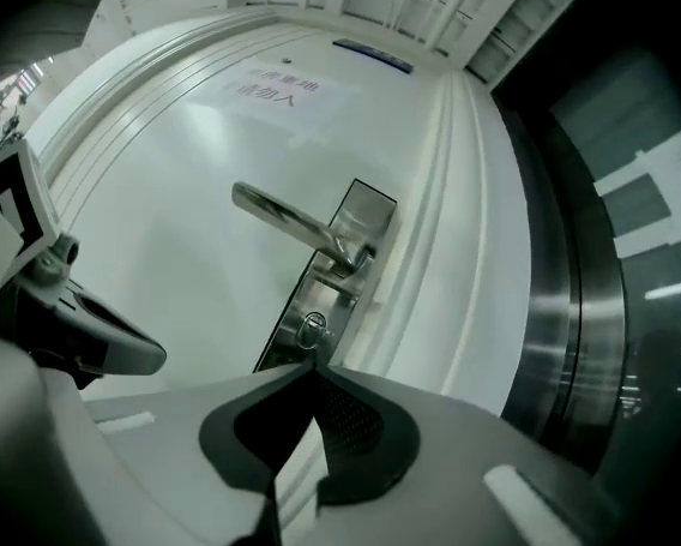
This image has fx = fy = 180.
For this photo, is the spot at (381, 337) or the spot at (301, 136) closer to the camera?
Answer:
the spot at (381, 337)
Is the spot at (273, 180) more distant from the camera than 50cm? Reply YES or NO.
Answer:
NO
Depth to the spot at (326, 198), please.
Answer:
about 22.9cm
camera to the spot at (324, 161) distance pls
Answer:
about 24.0cm
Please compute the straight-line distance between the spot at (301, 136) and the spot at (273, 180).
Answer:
about 9.7cm
